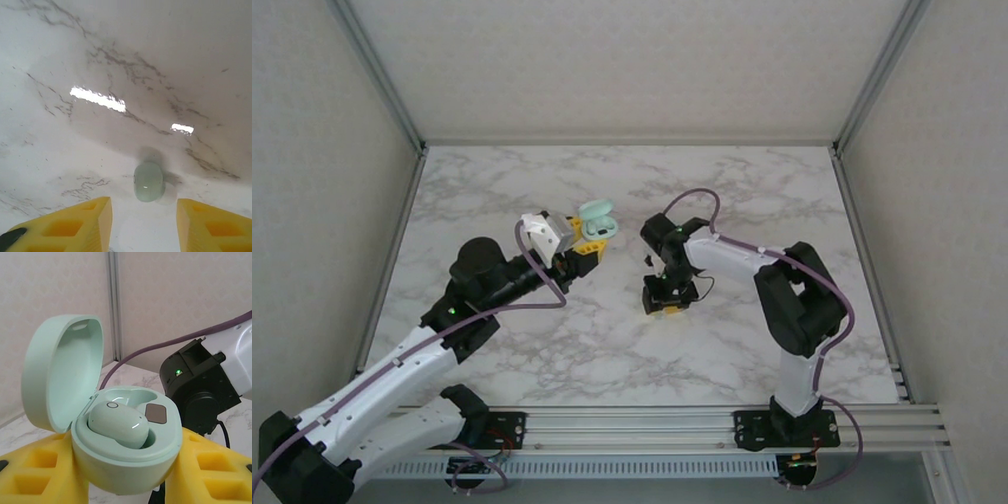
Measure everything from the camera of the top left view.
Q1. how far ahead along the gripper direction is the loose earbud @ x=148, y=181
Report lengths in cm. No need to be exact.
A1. 1

